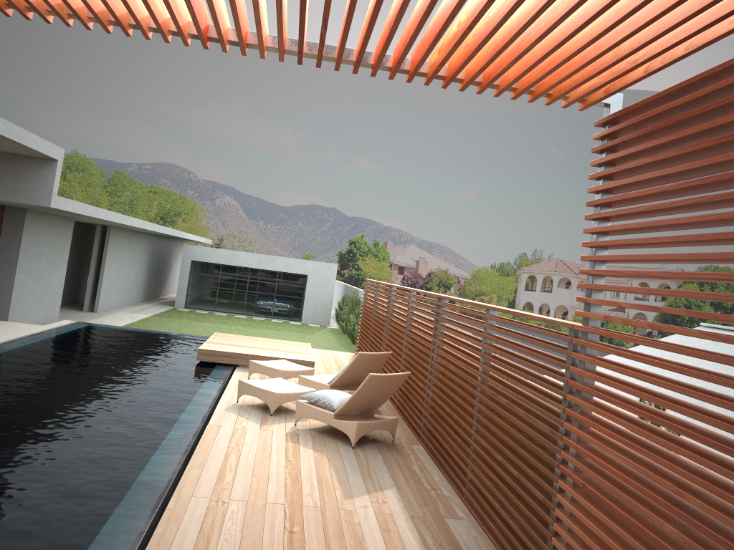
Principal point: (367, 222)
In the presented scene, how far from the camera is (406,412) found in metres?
8.46

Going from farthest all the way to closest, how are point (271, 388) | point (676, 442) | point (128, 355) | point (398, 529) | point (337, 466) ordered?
point (128, 355)
point (271, 388)
point (337, 466)
point (398, 529)
point (676, 442)

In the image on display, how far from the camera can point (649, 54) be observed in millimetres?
3030

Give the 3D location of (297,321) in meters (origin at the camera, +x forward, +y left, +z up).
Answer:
(28.21, 3.08, -4.43)

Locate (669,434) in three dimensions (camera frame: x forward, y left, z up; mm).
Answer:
(3027, -1444, -1016)

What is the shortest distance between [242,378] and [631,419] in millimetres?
7533

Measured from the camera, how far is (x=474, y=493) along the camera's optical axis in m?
5.29

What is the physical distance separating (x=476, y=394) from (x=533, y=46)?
11.4 feet

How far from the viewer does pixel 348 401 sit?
6.92 meters

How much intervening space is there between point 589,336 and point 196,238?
28.8 metres

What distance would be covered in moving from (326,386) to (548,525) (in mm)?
5055

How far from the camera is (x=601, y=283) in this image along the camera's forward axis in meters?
3.84

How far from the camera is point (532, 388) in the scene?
4.50 metres

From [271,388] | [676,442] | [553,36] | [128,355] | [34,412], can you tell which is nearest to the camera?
[676,442]

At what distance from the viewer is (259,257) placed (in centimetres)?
2805

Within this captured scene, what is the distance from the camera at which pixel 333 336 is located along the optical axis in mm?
23735

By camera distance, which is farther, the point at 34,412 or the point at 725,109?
the point at 34,412

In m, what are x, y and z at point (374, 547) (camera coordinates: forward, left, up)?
(4.41, -0.05, -2.27)

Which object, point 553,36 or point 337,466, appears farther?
point 337,466

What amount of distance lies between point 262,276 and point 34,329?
16217mm

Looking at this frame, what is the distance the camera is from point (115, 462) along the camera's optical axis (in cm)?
545

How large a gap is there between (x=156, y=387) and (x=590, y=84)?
710cm
